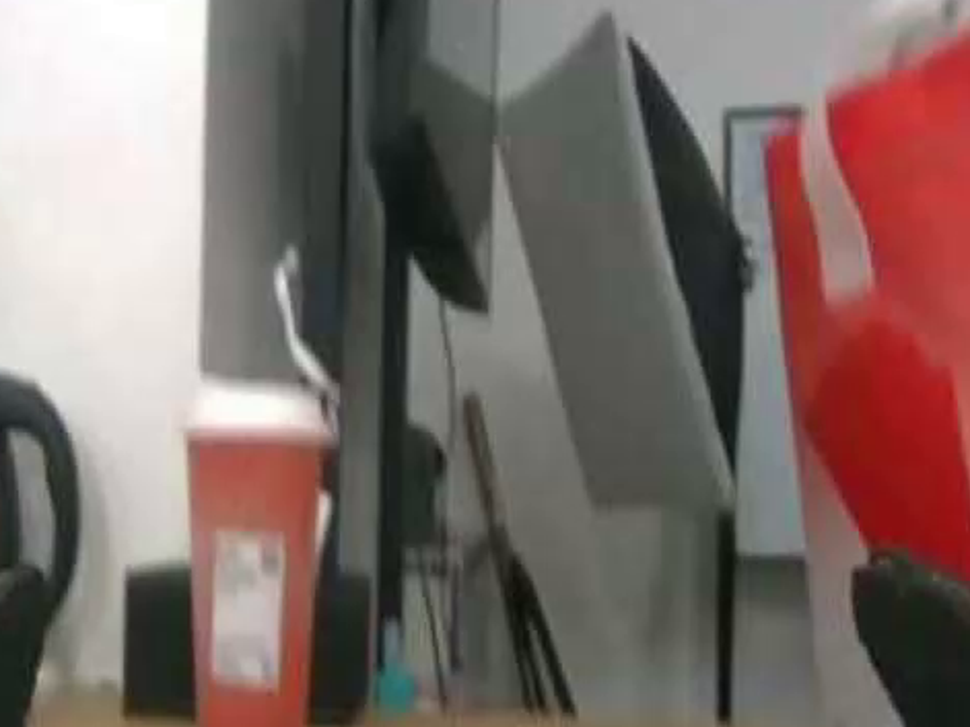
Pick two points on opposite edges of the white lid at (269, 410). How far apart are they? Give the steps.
Actual size: about 7.2 cm
Edge pixels: (196, 405), (323, 415)
Apparent size = sqrt((323 - 196)^2 + (415 - 405)^2) = 127 px
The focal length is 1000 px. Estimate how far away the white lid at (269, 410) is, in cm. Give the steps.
Depth = focal length * actual size / apparent size = 1000 * 7.2 / 127 = 56.7 cm
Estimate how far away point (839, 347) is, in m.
0.419
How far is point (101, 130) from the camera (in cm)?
100.1
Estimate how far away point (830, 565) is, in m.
0.463
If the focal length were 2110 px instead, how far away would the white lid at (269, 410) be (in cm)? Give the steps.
Depth = focal length * actual size / apparent size = 2110 * 7.2 / 127 = 119.6 cm
